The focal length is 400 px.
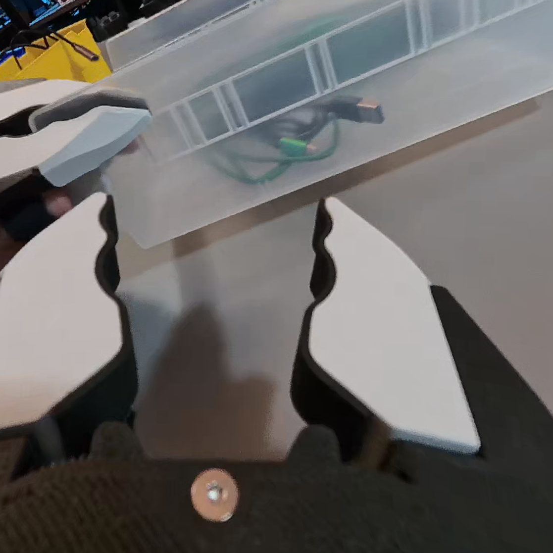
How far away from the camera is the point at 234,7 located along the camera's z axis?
12.47 inches

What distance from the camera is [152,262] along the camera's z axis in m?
0.284

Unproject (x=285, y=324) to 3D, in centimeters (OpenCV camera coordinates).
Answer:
(0.2, 2.2, 21.6)

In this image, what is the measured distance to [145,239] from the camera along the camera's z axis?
0.770ft

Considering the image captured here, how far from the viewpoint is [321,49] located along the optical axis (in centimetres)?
17.3

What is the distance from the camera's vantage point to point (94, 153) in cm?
16.6

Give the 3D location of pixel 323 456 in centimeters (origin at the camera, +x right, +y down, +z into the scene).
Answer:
(0.6, 2.5, 6.4)

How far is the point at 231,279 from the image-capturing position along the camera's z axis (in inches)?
9.71

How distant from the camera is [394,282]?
0.321ft

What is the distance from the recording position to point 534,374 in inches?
6.59

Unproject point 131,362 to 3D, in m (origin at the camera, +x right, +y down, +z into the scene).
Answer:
(-0.028, 0.016, 0.076)

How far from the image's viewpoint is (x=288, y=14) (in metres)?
0.158
